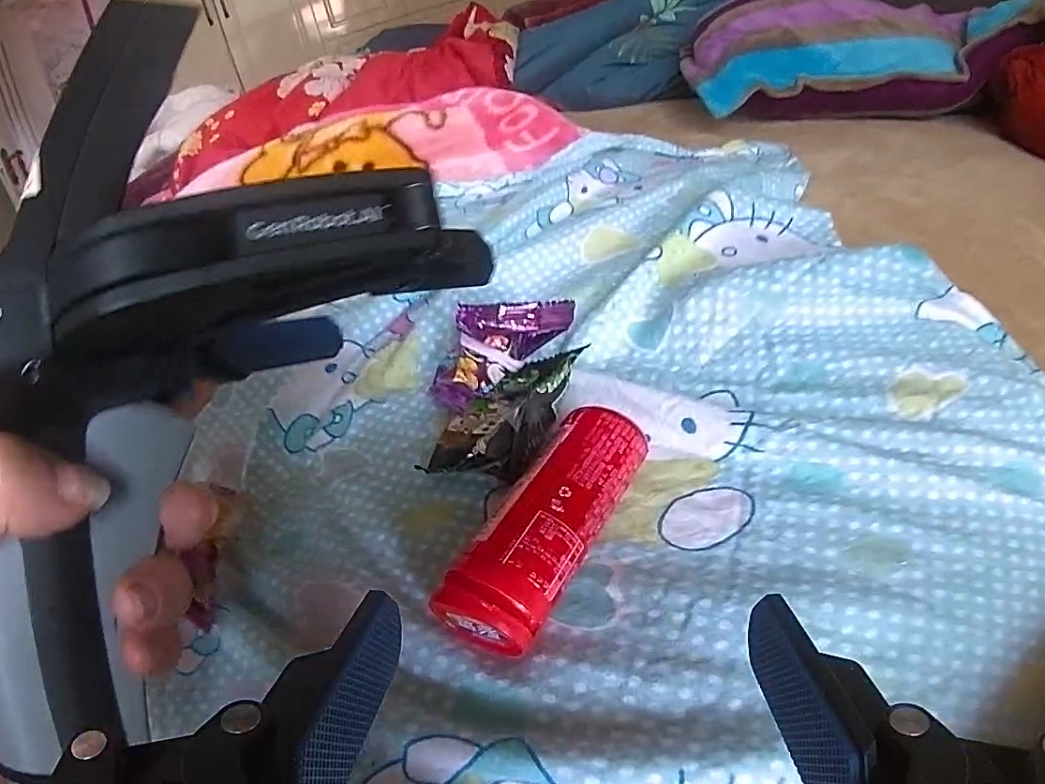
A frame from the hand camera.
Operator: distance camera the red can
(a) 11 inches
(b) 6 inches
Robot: b
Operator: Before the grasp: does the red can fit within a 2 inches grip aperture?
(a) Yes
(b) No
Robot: a
